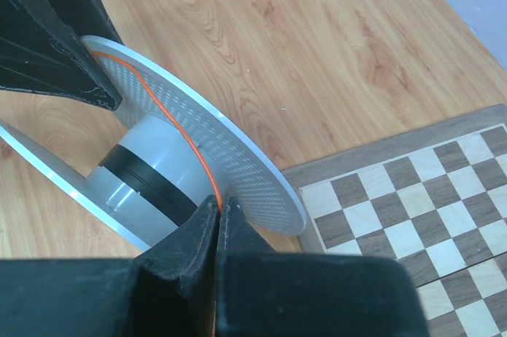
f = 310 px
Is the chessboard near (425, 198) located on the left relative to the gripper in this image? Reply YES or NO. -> NO
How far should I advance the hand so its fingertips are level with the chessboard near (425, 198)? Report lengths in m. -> 0.095
